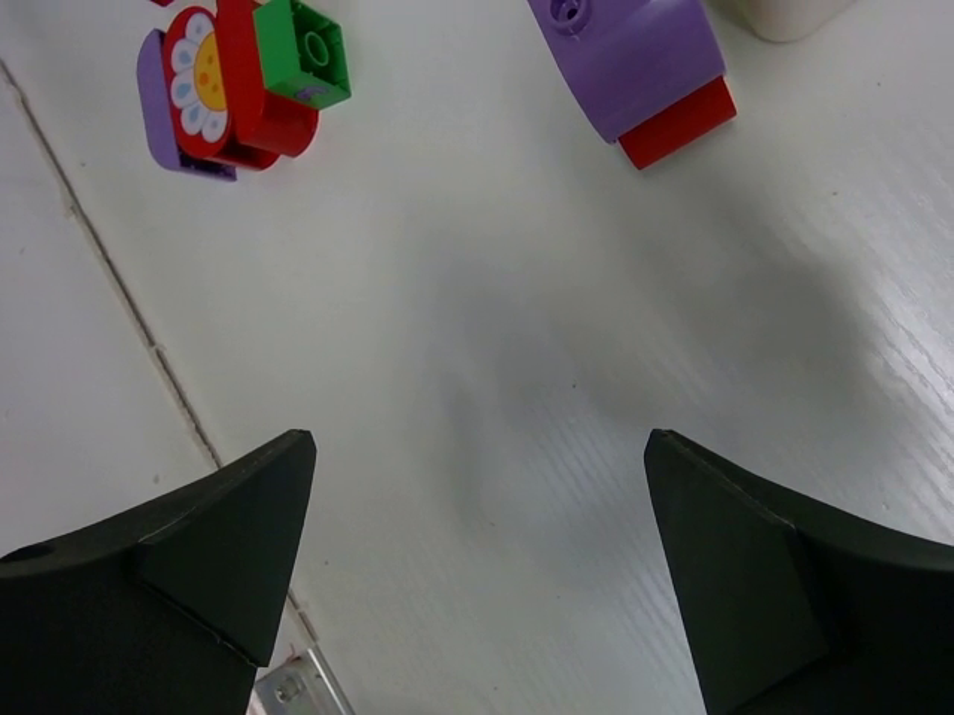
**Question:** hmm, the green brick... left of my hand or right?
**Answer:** In the photo, the green brick is found to the left of the gripper.

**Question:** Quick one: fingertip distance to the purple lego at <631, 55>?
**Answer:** The purple lego at <631, 55> sits 9.9 centimetres from the gripper's fingertips.

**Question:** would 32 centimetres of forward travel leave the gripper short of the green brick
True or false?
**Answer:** False.

